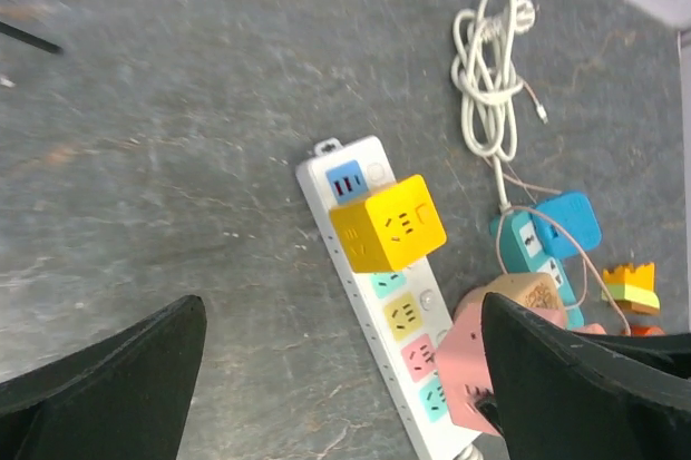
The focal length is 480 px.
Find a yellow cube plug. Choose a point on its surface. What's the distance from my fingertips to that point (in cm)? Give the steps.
Where the fingertips would meet: at (341, 306), depth ~ 14.9 cm
Yellow cube plug: at (389, 222), depth ~ 35.5 cm
Ahead = object depth - fingertip depth = 35.5 - 14.9 = 20.6 cm
Right of the fingertips ~ 3.3 cm
Down from the fingertips ~ -3.6 cm
Total distance = sqrt(ahead**2 + right**2 + down**2) = sqrt(20.6**2 + 3.3**2 + (-3.6)**2) = 21.2 cm
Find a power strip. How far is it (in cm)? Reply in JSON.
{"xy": [371, 168], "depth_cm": 41.9}
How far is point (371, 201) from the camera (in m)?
0.348
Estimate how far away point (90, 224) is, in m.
0.337
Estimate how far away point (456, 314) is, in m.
0.485
